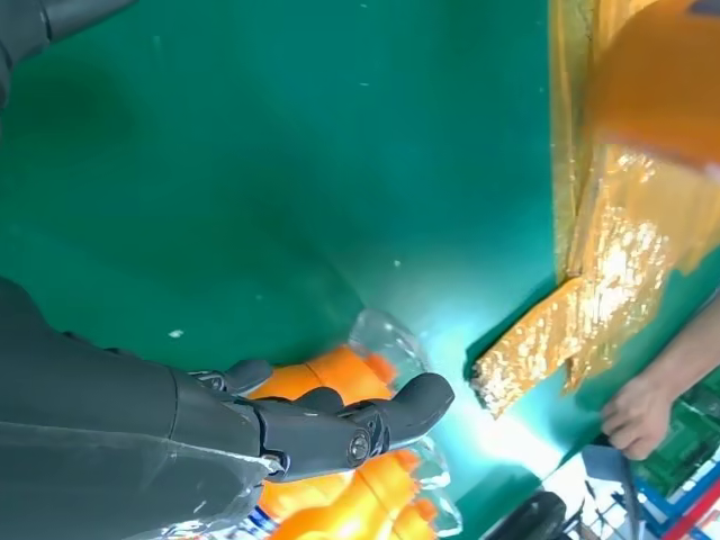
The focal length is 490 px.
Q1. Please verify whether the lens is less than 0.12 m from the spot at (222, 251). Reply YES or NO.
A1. NO.

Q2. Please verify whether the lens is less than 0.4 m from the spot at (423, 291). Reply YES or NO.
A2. YES.

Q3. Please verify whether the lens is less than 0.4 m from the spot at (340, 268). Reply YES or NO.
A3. YES.

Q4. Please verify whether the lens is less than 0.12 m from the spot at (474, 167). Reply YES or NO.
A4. NO.

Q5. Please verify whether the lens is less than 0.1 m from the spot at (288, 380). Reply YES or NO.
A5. NO.

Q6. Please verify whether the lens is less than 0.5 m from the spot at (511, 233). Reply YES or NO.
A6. YES.

